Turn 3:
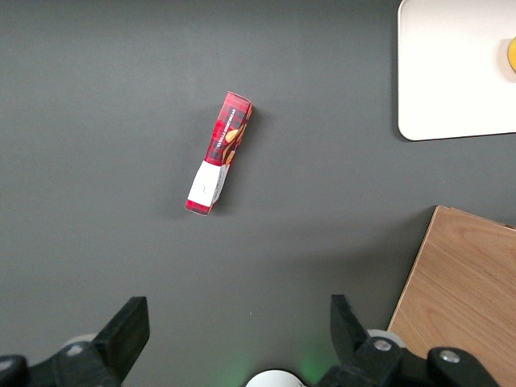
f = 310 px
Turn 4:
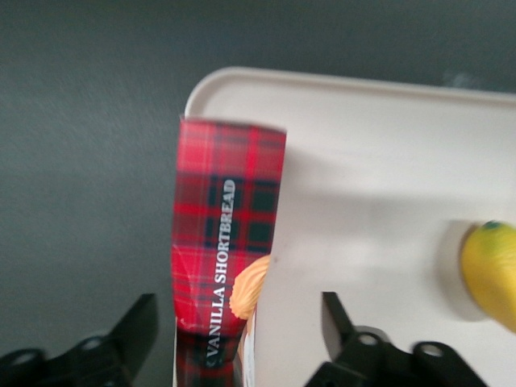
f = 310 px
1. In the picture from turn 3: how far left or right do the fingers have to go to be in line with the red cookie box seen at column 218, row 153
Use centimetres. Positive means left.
5.7
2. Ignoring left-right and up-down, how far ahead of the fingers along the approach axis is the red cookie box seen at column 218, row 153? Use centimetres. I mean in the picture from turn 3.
39.3
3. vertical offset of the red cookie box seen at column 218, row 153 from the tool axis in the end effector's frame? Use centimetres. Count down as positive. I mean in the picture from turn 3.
-6.4
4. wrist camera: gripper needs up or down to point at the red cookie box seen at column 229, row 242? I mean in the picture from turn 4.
up
